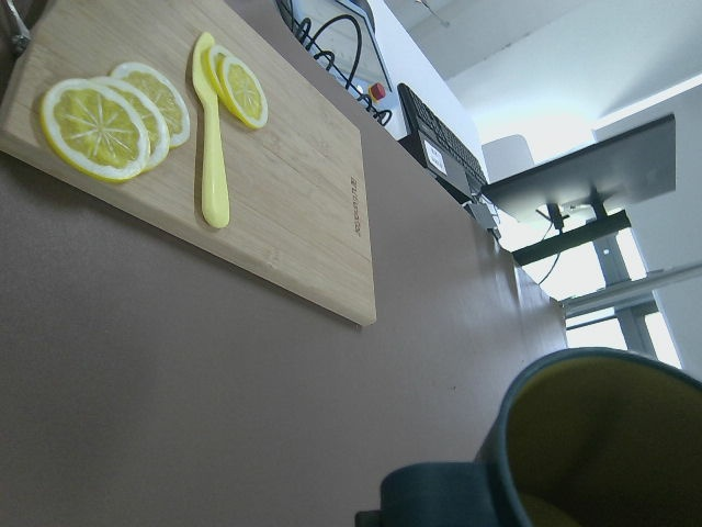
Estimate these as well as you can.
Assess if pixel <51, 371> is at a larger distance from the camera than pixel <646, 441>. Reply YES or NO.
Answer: YES.
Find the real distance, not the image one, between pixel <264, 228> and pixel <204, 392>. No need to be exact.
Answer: roughly 5 inches
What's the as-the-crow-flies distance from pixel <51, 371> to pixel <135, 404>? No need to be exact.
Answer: Straight line: 2 inches.
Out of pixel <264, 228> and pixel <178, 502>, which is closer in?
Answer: Pixel <178, 502> is nearer the lens.
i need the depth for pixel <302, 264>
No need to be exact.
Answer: Pixel <302, 264> sits about 16 inches away.
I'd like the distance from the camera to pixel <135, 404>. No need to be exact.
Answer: Close to 11 inches.
